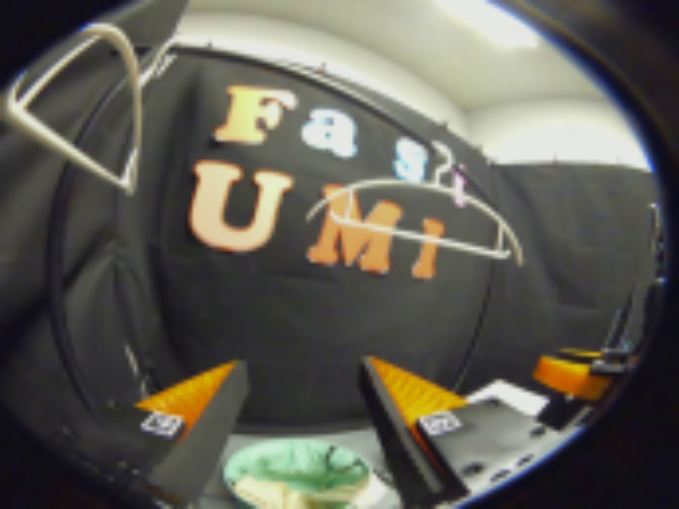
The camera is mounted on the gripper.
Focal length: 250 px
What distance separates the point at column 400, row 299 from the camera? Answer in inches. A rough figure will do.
37

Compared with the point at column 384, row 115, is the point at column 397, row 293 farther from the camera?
yes

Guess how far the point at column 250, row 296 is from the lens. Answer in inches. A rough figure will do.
29

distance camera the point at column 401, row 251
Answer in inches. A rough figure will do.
36

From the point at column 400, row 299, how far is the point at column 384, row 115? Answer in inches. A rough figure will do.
31

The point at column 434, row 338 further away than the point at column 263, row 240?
yes

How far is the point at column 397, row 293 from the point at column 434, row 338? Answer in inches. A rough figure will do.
15

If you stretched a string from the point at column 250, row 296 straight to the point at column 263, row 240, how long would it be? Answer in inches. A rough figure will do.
8

